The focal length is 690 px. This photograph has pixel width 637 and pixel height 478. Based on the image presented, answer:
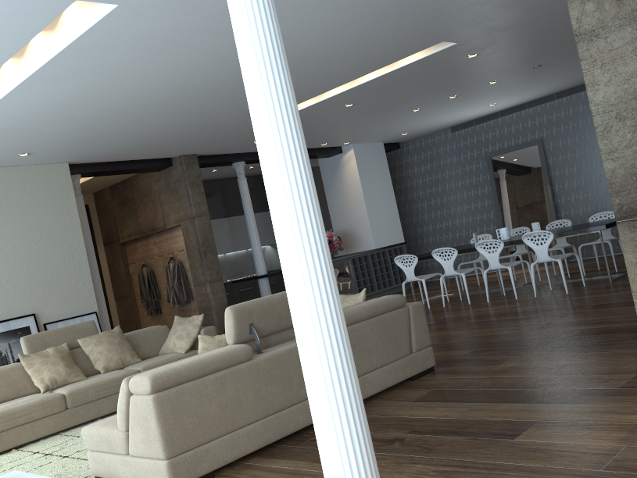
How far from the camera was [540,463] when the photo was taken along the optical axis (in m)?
3.22

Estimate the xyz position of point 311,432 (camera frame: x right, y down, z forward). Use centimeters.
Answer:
(-5, 130, 468)

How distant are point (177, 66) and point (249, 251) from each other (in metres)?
9.15

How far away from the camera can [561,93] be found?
12047 millimetres

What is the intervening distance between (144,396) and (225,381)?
503mm

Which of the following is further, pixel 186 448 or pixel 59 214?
pixel 59 214

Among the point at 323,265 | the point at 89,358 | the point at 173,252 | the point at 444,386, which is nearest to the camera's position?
the point at 323,265

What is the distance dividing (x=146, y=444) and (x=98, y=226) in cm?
916

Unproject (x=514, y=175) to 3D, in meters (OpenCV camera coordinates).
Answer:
(3.68, -1.19, 12.84)

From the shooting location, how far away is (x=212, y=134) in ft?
31.0

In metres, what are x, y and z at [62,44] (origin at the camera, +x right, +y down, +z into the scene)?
(-1.86, -1.41, 5.06)

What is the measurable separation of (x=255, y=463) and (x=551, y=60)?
279 inches

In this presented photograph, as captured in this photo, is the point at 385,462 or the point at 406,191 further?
the point at 406,191

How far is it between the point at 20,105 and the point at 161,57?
4.96 ft

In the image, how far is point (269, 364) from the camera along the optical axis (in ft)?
14.8

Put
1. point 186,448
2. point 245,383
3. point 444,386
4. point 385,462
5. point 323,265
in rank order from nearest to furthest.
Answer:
point 323,265 → point 385,462 → point 186,448 → point 245,383 → point 444,386

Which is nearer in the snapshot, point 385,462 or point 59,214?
point 385,462

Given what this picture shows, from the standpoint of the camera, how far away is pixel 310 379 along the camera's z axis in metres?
2.32

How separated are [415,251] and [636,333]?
30.8 feet

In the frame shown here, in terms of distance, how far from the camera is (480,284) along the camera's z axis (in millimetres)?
11695

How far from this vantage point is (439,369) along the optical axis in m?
5.73

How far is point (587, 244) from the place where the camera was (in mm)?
9714

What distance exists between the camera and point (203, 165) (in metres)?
11.4
